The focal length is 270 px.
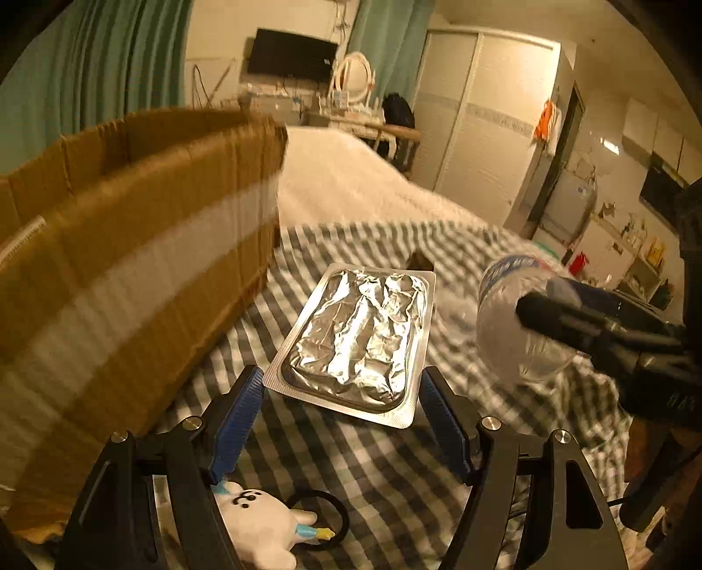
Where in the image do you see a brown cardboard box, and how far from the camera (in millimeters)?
[123,262], 74 millimeters

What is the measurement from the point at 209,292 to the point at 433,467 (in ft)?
0.61

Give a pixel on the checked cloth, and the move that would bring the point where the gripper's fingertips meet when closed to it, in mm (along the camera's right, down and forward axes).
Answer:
(351, 464), offset (6, 74, 24)

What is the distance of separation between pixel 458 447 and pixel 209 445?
0.250ft

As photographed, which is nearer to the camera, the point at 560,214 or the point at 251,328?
the point at 251,328

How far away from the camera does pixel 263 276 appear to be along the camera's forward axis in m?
0.22

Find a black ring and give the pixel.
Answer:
(345, 520)

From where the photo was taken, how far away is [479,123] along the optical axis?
1.73 m

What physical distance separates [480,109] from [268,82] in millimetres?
1773

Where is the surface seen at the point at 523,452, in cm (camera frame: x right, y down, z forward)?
(5.6, 4.8, 6.0)

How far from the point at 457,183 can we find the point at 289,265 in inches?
94.05

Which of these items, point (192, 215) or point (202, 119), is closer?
point (192, 215)

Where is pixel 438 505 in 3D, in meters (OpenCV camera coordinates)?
(0.064, 0.136, 0.133)

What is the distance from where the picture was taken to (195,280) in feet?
0.41

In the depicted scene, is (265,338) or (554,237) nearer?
(265,338)

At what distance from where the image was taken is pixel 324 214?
335 millimetres

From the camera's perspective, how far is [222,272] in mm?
150

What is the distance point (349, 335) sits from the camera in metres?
0.13

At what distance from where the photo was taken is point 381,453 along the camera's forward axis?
16.4 cm

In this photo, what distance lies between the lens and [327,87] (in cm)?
180.2

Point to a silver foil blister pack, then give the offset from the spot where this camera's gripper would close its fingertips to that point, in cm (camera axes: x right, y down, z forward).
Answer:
[358,337], offset (0.8, -1.6, 0.0)
